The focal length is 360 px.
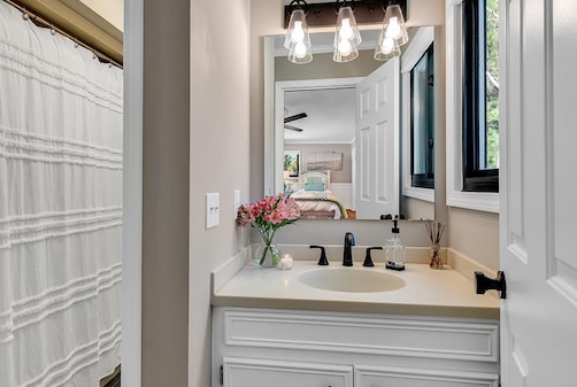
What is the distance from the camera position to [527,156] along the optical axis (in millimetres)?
708

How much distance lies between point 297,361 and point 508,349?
0.66 m

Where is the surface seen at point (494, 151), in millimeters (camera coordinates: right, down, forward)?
(813, -171, 1462)

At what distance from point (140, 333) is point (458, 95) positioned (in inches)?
64.1

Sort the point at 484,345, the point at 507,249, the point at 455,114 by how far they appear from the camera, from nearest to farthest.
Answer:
the point at 507,249, the point at 484,345, the point at 455,114

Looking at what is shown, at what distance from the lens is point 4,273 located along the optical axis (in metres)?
1.52

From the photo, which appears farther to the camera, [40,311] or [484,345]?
[40,311]

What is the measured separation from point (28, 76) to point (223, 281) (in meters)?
1.36

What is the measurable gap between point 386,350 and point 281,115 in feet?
4.09

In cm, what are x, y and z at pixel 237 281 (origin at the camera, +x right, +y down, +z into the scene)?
(-21, 36, 146)

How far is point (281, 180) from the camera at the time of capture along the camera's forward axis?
76.6 inches

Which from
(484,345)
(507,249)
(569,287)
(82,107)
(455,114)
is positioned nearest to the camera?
(569,287)

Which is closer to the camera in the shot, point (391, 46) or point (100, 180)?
point (391, 46)

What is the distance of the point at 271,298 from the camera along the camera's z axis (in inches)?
50.3

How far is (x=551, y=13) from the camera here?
1.88 feet

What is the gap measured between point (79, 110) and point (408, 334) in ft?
6.55

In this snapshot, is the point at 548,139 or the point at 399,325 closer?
the point at 548,139

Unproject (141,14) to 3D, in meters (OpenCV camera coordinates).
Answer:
(-0.45, -0.55, 1.06)

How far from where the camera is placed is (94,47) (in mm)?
2178

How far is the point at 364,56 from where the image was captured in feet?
6.31

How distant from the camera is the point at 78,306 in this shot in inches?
78.3

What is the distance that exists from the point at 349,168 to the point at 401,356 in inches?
39.1

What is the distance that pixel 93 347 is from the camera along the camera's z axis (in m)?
2.08
